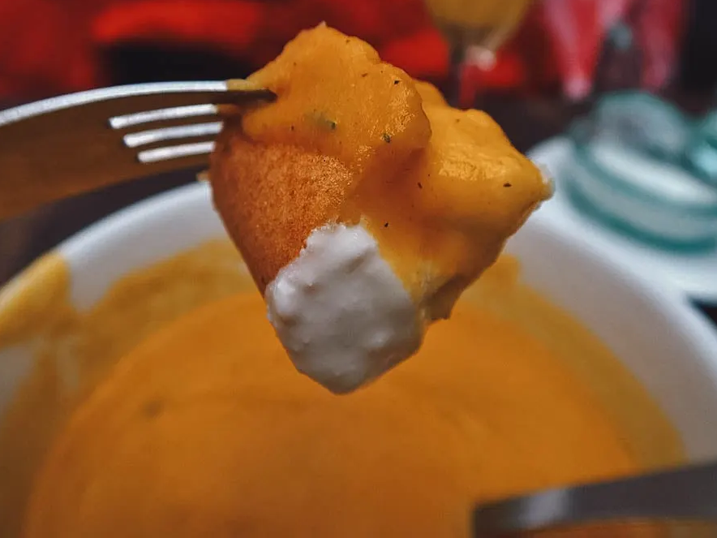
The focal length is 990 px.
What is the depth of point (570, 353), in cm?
28.9
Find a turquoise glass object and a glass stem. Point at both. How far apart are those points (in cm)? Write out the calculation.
Turquoise glass object: at (659, 171), depth ≈ 44.2 cm
Glass stem: at (456, 73), depth ≈ 40.4 cm
Offset across the image ≈ 10.2 cm
Depth offset = 44.2 − 40.4 = 3.8 cm
Straight-line distance = √(offset across the image² + depth offset²) = √(10.2² + 3.8²) = 10.9 cm
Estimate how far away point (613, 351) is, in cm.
27.4
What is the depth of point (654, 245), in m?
0.40
